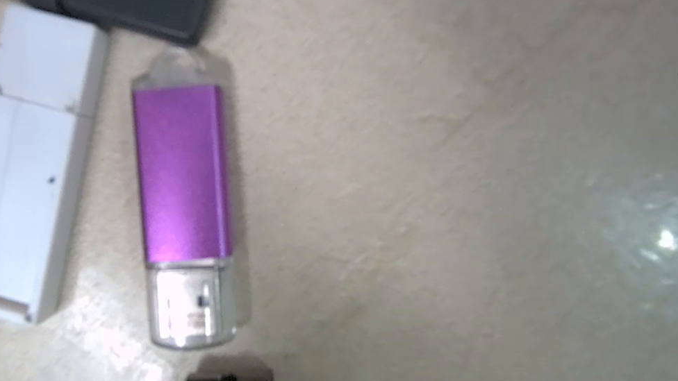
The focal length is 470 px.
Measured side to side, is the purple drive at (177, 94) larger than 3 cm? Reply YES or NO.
NO
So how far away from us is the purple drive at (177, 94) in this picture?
8.9 cm, roughly.
